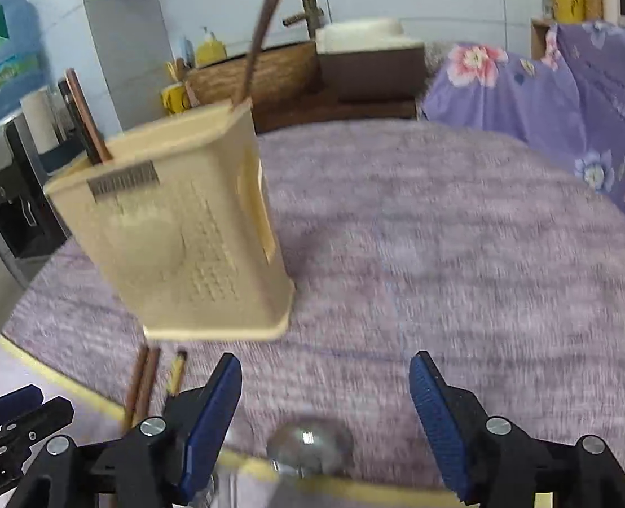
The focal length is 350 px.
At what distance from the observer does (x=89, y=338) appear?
0.927 ft

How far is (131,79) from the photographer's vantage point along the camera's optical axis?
34.23 inches

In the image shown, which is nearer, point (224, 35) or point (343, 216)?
point (343, 216)

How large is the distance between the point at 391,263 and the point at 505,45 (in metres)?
1.108

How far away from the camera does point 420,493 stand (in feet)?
0.470

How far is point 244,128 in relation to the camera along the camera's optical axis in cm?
18.6

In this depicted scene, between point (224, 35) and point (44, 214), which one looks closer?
point (44, 214)

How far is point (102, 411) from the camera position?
216 mm

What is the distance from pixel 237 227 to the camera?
19.0cm

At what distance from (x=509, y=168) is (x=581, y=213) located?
0.113 metres

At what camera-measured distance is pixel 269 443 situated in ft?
0.581

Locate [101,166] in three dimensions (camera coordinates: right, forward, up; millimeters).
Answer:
(-119, 165, 50)

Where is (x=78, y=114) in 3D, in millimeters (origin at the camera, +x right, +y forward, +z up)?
(-182, 208, 110)

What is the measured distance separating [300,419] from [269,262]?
0.103m

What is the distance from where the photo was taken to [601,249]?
238mm

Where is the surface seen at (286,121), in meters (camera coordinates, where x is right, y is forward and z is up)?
(-0.059, 0.731, 0.294)

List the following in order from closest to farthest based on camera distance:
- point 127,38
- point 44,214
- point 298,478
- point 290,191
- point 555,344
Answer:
point 298,478 < point 555,344 < point 290,191 < point 44,214 < point 127,38

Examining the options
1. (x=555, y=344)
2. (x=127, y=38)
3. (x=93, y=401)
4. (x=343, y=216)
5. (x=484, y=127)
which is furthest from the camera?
(x=127, y=38)

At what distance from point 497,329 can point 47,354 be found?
1.368 feet

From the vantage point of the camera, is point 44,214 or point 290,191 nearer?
point 290,191

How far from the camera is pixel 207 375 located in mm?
233

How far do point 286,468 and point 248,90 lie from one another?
0.720 feet

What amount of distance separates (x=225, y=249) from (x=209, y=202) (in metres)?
0.033
